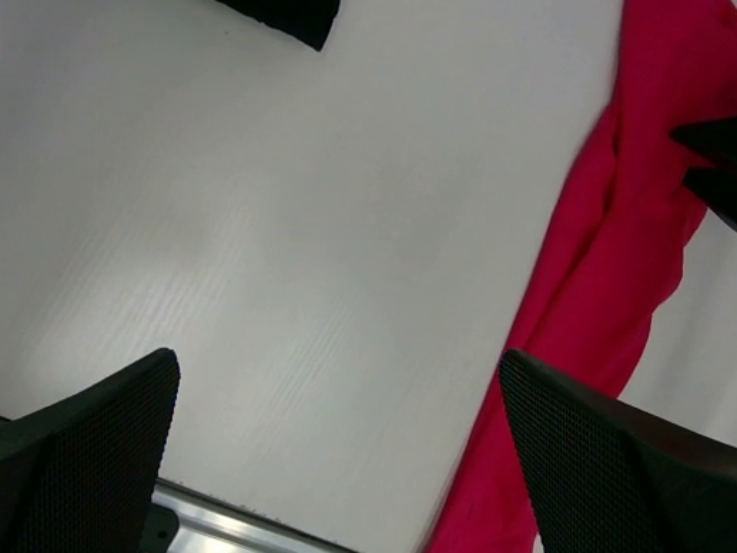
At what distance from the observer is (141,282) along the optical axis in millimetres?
373

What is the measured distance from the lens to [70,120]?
1.122 ft

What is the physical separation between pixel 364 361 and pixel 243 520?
0.16 m

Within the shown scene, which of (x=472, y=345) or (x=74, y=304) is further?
(x=472, y=345)

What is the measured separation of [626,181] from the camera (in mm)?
508

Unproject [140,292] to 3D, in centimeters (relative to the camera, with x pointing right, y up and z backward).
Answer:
(-15.5, -1.1, -37.3)

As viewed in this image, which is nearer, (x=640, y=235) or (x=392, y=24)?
(x=392, y=24)

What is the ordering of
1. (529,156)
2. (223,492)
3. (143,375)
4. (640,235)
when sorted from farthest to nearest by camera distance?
1. (640,235)
2. (529,156)
3. (223,492)
4. (143,375)

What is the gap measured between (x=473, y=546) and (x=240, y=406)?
26.7cm

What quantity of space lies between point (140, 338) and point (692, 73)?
53.0 cm

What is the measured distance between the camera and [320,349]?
1.423 ft

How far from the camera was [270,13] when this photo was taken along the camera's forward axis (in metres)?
0.34

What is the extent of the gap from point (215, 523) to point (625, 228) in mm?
434

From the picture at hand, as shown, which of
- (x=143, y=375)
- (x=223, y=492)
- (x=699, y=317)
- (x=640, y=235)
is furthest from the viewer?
(x=699, y=317)

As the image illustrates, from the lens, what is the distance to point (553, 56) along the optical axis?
483 mm

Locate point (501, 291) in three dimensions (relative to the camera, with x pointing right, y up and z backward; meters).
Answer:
(0.116, -0.013, -0.497)

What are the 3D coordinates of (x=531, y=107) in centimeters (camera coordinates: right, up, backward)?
(13.7, 14.3, -48.1)

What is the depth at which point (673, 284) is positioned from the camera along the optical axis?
56.5cm

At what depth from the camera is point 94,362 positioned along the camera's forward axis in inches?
14.47

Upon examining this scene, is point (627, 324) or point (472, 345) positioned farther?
point (627, 324)

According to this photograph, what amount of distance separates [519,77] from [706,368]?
40.1 cm

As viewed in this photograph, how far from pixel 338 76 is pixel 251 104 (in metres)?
0.07

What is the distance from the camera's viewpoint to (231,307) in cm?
40.1
